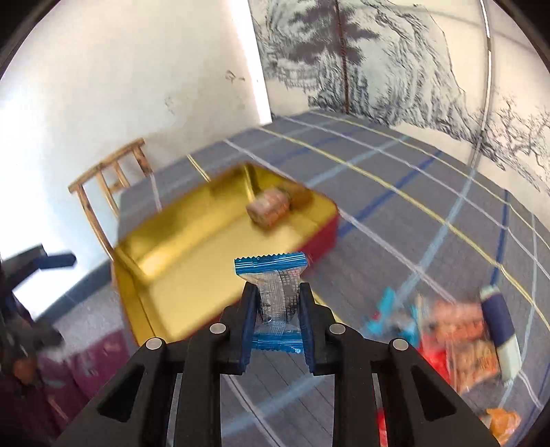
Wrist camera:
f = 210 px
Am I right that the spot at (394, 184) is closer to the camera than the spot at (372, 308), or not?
no
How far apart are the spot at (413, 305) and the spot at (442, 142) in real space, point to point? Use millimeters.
593 millimetres
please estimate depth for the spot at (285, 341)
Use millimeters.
102 millimetres
